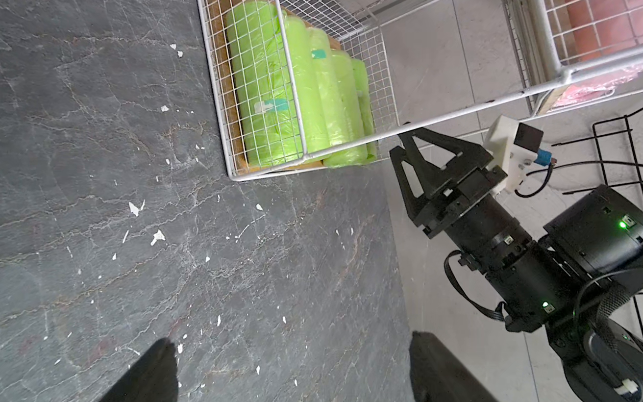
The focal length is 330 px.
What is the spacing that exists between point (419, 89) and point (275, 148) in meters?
0.51

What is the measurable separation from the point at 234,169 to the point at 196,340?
130 mm

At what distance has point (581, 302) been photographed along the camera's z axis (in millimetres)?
293

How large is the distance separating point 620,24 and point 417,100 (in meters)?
0.54

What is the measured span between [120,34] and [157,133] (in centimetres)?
6.9

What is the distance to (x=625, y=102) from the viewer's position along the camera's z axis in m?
0.54

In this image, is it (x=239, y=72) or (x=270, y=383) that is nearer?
(x=239, y=72)

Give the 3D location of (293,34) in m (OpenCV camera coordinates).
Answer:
(-0.029, -0.157, 0.316)

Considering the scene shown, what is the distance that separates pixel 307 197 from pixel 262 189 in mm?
85

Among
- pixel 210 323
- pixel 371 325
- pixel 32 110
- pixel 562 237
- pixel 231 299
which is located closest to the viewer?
pixel 32 110

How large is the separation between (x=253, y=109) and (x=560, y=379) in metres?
0.65

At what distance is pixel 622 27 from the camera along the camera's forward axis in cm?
16.4

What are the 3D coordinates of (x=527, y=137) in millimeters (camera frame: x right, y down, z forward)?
(196, -59, 331)

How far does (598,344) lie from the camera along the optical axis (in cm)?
27.6

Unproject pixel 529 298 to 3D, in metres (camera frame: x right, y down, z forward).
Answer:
(0.174, 0.076, 0.302)

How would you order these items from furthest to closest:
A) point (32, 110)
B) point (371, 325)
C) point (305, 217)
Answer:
point (371, 325)
point (305, 217)
point (32, 110)

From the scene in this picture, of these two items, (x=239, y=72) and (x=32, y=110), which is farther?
(x=239, y=72)

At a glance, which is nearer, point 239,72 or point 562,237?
point 239,72

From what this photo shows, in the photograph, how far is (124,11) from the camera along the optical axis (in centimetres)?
21.6

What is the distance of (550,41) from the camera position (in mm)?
172

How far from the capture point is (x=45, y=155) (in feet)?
0.55

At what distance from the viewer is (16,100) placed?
0.16 meters

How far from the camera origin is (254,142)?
27.5cm
